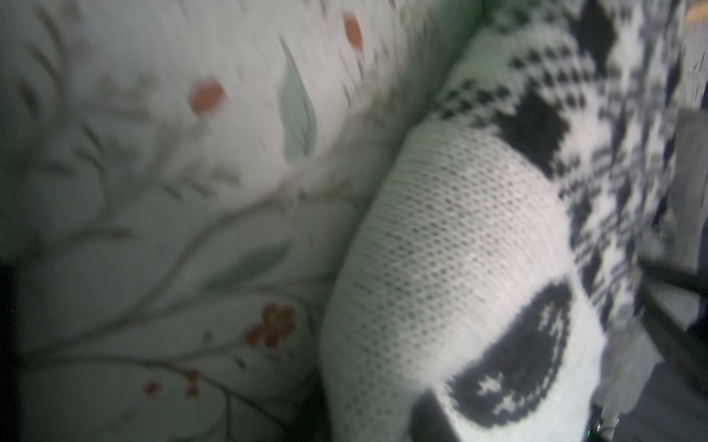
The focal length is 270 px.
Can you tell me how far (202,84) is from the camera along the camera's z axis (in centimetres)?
7.0

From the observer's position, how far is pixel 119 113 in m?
0.063

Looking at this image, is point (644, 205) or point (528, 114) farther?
point (644, 205)

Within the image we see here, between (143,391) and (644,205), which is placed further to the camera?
(644,205)

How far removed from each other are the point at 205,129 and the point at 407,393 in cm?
8.1

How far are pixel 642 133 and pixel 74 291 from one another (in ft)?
0.718

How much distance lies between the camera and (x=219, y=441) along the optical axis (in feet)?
0.295

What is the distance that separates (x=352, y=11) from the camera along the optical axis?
8.5 centimetres

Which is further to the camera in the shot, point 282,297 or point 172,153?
point 282,297

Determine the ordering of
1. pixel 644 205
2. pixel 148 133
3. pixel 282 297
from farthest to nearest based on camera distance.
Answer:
pixel 644 205
pixel 282 297
pixel 148 133

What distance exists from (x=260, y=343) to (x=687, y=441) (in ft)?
2.395

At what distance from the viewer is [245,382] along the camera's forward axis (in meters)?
0.090

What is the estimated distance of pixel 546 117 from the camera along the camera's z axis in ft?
0.273

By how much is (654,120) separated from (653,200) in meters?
0.062

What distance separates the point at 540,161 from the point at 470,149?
0.076ft

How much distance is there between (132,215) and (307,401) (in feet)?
0.212

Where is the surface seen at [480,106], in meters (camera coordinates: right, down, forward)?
(0.040, -0.034, 0.084)

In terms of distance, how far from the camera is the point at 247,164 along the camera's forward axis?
0.078m

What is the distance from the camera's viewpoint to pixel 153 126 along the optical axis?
0.218ft

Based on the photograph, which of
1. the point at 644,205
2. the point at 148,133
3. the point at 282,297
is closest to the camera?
the point at 148,133

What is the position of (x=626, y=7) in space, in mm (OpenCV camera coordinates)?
(105, -77, 99)

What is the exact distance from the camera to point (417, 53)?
0.100m

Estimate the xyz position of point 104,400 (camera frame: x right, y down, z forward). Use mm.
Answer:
(-63, 43, 72)
